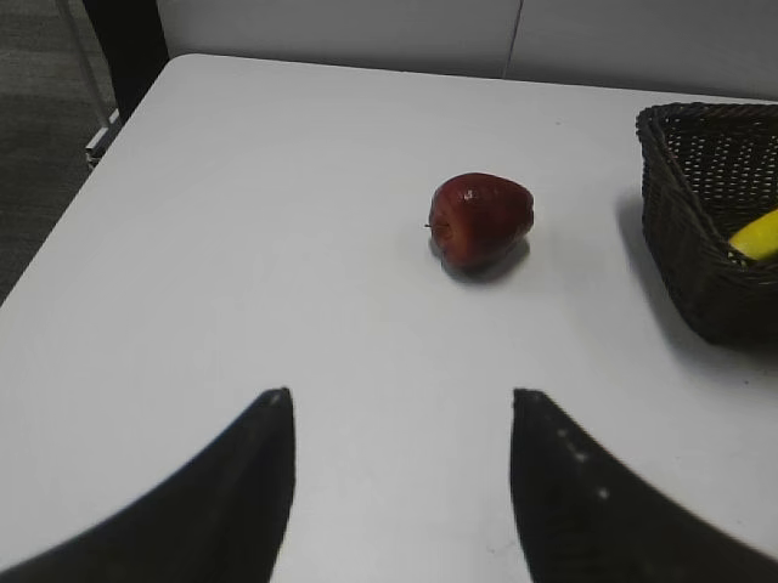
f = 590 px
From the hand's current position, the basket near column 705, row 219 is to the right.
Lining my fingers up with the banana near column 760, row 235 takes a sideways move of 0.272 metres right.
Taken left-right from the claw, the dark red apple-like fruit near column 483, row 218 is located 0.065 metres right.
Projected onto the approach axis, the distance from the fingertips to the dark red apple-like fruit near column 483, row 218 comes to 0.337 metres.
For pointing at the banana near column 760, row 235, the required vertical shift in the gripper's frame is down.
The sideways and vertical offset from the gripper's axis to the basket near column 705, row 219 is 0.201 metres right and 0.031 metres down.
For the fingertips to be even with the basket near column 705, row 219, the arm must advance 0.281 metres.
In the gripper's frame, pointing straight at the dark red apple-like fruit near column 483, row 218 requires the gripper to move down.
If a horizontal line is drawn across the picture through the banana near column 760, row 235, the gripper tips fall below it.
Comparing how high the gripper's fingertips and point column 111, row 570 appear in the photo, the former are higher.
